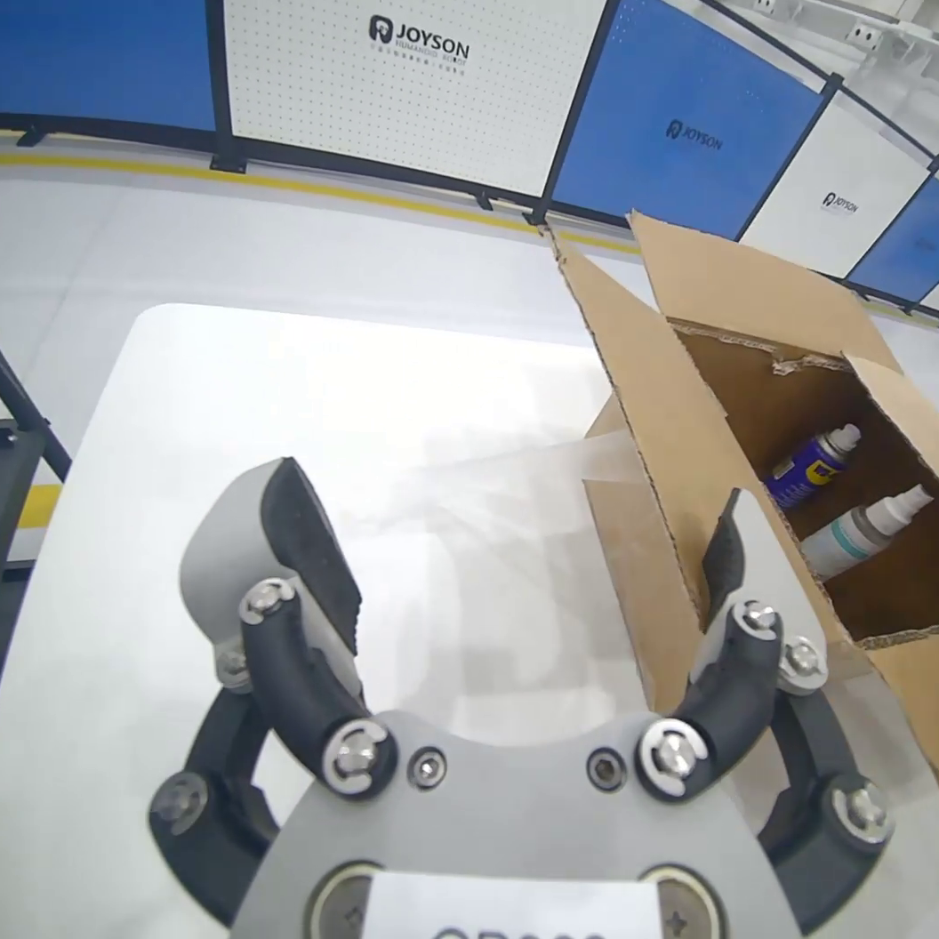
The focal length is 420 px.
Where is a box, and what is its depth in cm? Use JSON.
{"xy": [652, 446], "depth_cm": 19.1}
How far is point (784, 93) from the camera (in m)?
2.13
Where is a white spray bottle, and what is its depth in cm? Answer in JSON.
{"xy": [863, 533], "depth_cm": 33.7}
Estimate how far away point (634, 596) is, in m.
0.32
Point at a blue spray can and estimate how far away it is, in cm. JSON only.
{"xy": [815, 462], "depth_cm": 39.7}
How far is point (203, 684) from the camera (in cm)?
22.7
